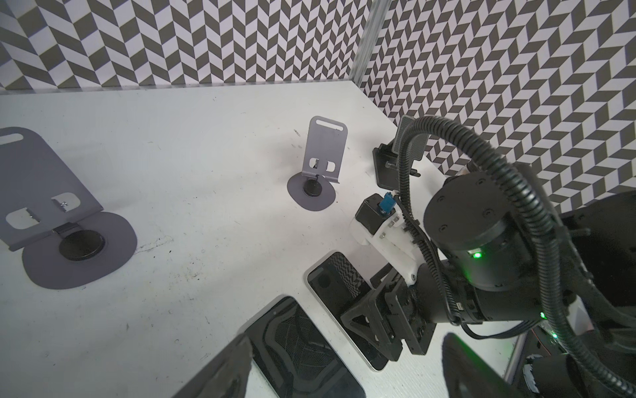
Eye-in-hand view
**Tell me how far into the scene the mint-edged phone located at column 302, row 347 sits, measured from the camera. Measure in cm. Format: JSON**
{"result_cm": 25.6}

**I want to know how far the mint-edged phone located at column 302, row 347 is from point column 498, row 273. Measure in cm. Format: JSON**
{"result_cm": 21.5}

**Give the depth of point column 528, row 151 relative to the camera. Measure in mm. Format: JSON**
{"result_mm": 504}

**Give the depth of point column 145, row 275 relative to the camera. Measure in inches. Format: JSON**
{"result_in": 9.8}

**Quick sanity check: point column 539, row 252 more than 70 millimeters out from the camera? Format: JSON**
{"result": true}

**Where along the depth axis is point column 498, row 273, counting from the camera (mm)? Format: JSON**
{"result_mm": 139}

